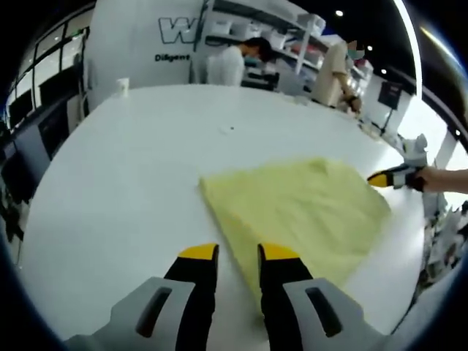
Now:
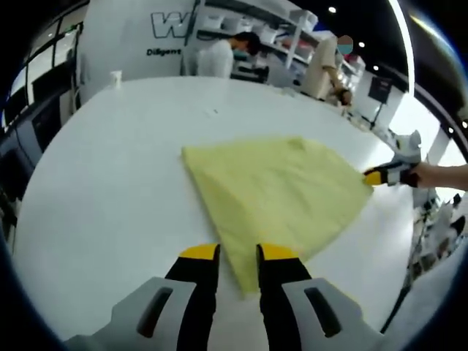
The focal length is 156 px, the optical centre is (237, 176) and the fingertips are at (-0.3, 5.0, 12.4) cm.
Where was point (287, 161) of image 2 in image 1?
[310, 187]
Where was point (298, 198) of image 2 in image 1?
[323, 231]
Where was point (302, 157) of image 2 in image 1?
[324, 181]
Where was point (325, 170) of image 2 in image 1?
[346, 194]
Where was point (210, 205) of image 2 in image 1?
[234, 247]
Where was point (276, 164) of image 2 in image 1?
[298, 192]
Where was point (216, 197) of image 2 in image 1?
[239, 235]
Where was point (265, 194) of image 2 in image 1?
[290, 231]
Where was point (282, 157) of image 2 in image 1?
[304, 183]
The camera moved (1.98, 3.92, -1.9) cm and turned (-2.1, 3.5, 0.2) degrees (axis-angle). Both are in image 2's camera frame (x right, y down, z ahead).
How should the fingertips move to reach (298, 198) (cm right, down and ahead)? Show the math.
Same point in image 1: (323, 231)
Lens distortion: too large to triangulate
Estimated depth ~ 22.0 cm
Right of the camera ~ 9.2 cm
Down from the camera ~ 3.3 cm
Offset = (right, down, depth) - fingertips = (9.2, 3.3, 22.0) - (-0.3, 5.0, 12.4) = (9.5, -1.7, 9.6) cm
If I closed now, would that point be between the fingertips? no
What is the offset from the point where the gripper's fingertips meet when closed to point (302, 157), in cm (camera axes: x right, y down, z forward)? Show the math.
Same point in image 1: (324, 181)
Lens distortion: too large to triangulate
Estimated depth ~ 30.5 cm
Right of the camera ~ 13.5 cm
Down from the camera ~ -4.0 cm
Offset = (right, down, depth) - fingertips = (13.5, -4.0, 30.5) - (-0.3, 5.0, 12.4) = (13.8, -9.0, 18.1) cm
If I closed now, would that point be between the fingertips? no
